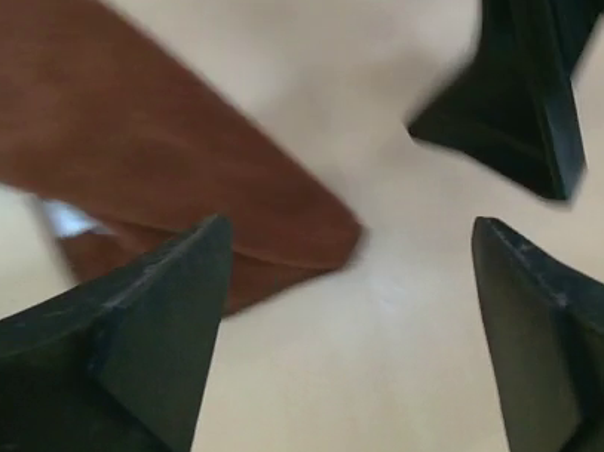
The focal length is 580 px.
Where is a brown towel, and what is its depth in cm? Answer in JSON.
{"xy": [31, 89], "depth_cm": 26.5}
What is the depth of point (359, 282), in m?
0.319
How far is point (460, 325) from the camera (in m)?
0.340
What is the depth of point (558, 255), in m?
0.367
